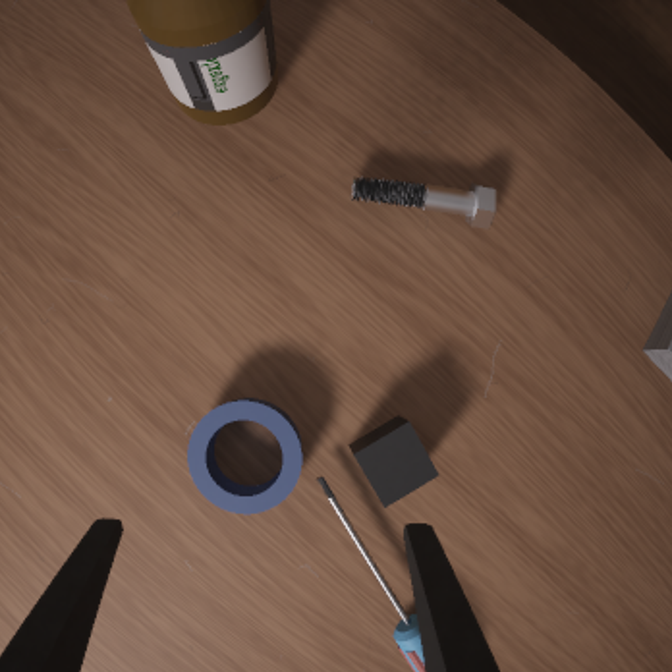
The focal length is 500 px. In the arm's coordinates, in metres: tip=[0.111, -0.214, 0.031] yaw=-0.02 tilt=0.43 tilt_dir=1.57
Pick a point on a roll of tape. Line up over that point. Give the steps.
Roll of tape: at (230, 489)
Spot straight below the gripper: (281, 462)
Gap right in the picture ≈ -0.021 m
Gap up in the picture ≈ -0.009 m
Picture right, in the arm's axes = (cos(yaw), sin(yaw)) = (cos(-0.02), sin(-0.02)) = (1.000, -0.020)
Picture up, in the arm's axes = (-sin(yaw), cos(yaw)) = (0.020, 1.000)
Move = gap right × picture right + gap up × picture up = -0.021 × (1.000, -0.020) + (-0.009) × (0.020, 1.000) = (-0.021, -0.009) m
New position = tip + move = (0.111, -0.214) + (-0.021, -0.009) = (0.090, -0.223) m
Distance to move = √((-0.021)² + (-0.009)²) = 0.023 m
Lined up before moving (within 0.02 m)? 0.023 ≥ 0.02, so no
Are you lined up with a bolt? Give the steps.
Bolt: at (431, 197)
Spot straight below the gripper: (281, 462)
Gap right in the picture ≈ 0.067 m
Gap up in the picture ≈ 0.115 m
Picture right, in the arm's axes = (cos(yaw), sin(yaw)) = (cos(-0.02), sin(-0.02)) = (1.000, -0.020)
Picture up, in the arm's axes = (-sin(yaw), cos(yaw)) = (0.020, 1.000)
Move = gap right × picture right + gap up × picture up = 0.067 × (1.000, -0.020) + 0.115 × (0.020, 1.000) = (0.069, 0.114) m
New position = tip + move = (0.111, -0.214) + (0.069, 0.114) = (0.180, -0.100) m
Distance to move = √(0.069² + 0.114²) = 0.133 m
Lined up (within 0.02 m)? 0.133 ≥ 0.02, so no
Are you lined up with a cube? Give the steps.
Cube: at (394, 460)
Spot straight below the gripper: (281, 462)
Gap right in the picture ≈ 0.046 m
Gap up in the picture ≈ 0.005 m
Picture right, in the arm's axes = (cos(yaw), sin(yaw)) = (cos(-0.02), sin(-0.02)) = (1.000, -0.020)
Picture up, in the arm's axes = (-sin(yaw), cos(yaw)) = (0.020, 1.000)
Move = gap right × picture right + gap up × picture up = 0.046 × (1.000, -0.020) + 0.005 × (0.020, 1.000) = (0.046, 0.004) m
New position = tip + move = (0.111, -0.214) + (0.046, 0.004) = (0.157, -0.210) m
Distance to move = √(0.046² + 0.004²) = 0.046 m
Lined up (within 0.02 m)? 0.046 ≥ 0.02, so no
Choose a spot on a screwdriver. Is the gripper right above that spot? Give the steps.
Screwdriver: at (408, 624)
Spot straight below the gripper: (281, 462)
Gap right in the picture ≈ 0.058 m
Gap up in the picture ≈ -0.077 m
Picture right, in the arm's axes = (cos(yaw), sin(yaw)) = (cos(-0.02), sin(-0.02)) = (1.000, -0.020)
Picture up, in the arm's axes = (-sin(yaw), cos(yaw)) = (0.020, 1.000)
Move = gap right × picture right + gap up × picture up = 0.058 × (1.000, -0.020) + (-0.077) × (0.020, 1.000) = (0.056, -0.078) m
New position = tip + move = (0.111, -0.214) + (0.056, -0.078) = (0.167, -0.292) m
Distance to move = √(0.056² + (-0.078)²) = 0.096 m
Lined up (within 0.02 m)? 0.096 ≥ 0.02, so no
